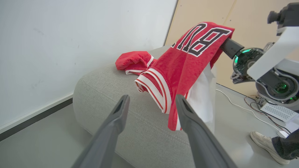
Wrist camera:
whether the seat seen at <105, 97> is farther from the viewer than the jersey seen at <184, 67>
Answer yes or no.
yes
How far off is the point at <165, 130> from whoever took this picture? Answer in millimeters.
Roughly 341 mm.
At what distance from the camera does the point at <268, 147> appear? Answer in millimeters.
Roughly 728 mm.
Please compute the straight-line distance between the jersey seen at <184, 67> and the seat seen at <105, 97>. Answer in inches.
I get 11.7 in.
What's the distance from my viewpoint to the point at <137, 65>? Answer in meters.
Maybe 0.462 m.
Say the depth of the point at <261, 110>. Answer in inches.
41.2 in.
